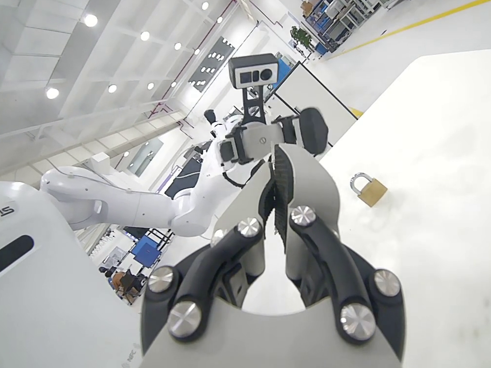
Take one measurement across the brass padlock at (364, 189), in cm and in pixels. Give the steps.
Physical span ≈ 4.2 cm
Edge pixels: (358, 197), (374, 178)
Span in the image = √((374 − 358)² + (197 − 178)²) = 25 px
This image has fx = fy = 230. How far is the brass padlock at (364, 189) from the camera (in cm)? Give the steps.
Distance = focal length × physical span / span in the image = 230 × 4.2 / 25 = 38.6 cm
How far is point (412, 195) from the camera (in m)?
0.352
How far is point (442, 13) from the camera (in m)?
2.458
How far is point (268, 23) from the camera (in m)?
5.987
